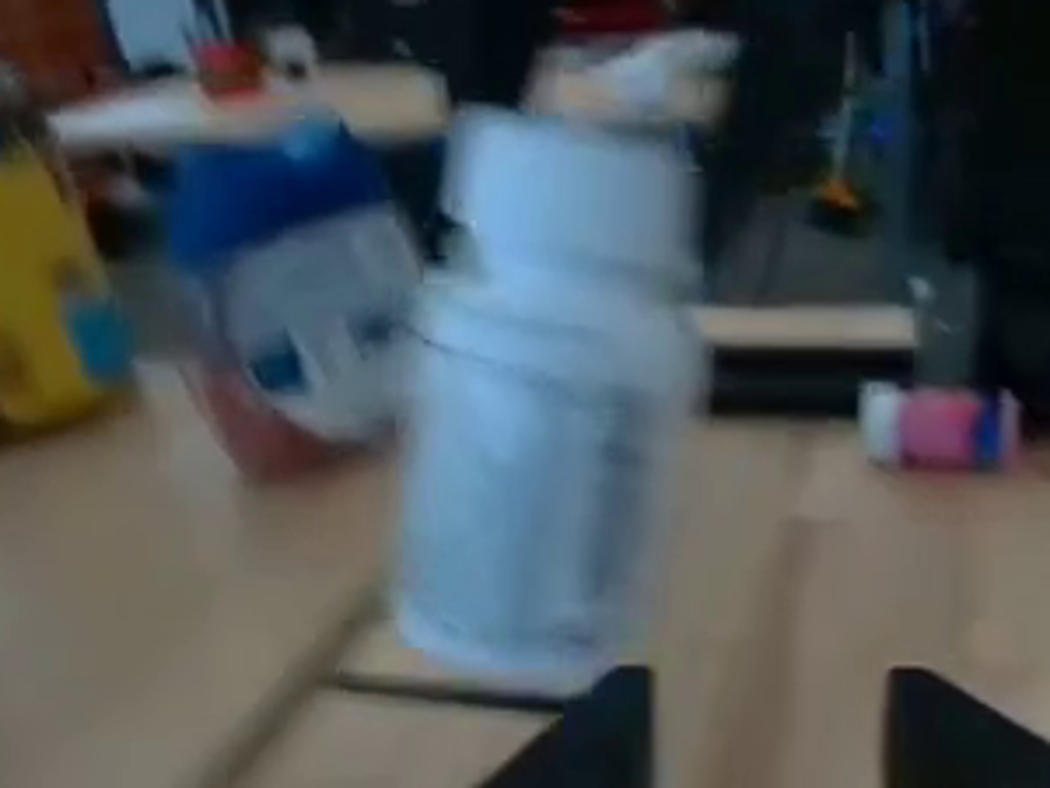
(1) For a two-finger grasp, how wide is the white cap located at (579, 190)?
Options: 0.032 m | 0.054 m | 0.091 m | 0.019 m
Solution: 0.019 m
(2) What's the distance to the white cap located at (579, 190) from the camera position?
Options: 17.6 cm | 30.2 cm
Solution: 17.6 cm
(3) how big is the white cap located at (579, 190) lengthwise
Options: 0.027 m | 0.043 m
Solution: 0.043 m
